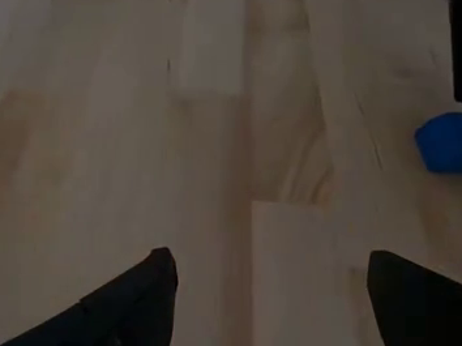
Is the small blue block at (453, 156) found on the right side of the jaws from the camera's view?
yes

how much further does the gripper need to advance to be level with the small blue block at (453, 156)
Estimated 0.133 m.

